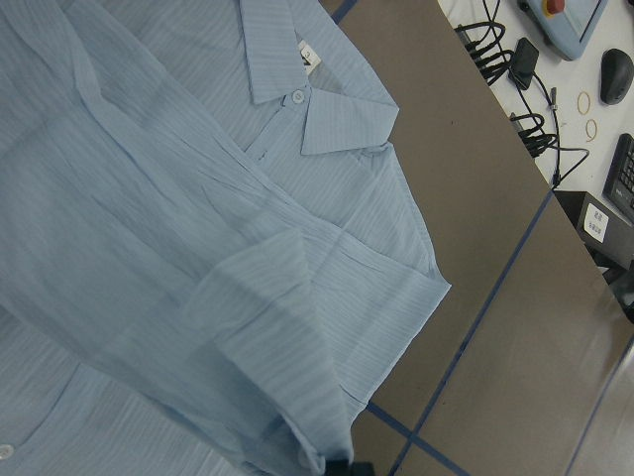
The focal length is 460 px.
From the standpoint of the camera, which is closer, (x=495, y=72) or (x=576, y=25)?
(x=495, y=72)

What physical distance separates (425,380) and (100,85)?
46.6cm

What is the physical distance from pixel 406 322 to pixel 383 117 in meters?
0.23

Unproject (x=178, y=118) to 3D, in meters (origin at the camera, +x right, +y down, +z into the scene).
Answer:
(-0.112, -0.099, 0.372)

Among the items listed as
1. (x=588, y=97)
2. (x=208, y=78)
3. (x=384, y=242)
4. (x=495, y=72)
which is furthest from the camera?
(x=588, y=97)

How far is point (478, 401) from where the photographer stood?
0.63 metres

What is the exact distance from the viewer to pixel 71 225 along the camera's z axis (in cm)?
29.7

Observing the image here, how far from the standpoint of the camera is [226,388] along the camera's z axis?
22.2 centimetres

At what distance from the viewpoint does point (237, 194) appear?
0.40 metres

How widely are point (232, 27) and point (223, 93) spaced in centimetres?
5.6

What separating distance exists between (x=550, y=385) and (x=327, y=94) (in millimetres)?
582

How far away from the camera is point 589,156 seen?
2.972 ft

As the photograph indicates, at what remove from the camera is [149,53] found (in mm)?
353

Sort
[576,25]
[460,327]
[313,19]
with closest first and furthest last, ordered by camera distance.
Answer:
[313,19] → [460,327] → [576,25]

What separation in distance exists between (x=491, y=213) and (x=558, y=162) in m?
0.34

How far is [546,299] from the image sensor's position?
693 mm

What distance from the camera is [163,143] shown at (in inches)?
14.39

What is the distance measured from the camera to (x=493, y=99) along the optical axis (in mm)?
585

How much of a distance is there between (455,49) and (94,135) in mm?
413

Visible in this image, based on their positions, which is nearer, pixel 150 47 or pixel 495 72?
pixel 150 47

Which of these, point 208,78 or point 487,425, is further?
point 487,425

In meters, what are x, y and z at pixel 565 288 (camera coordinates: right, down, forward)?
(0.387, 0.074, 0.719)

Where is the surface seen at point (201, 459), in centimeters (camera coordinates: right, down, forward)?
(-10.2, 19.3, 40.7)
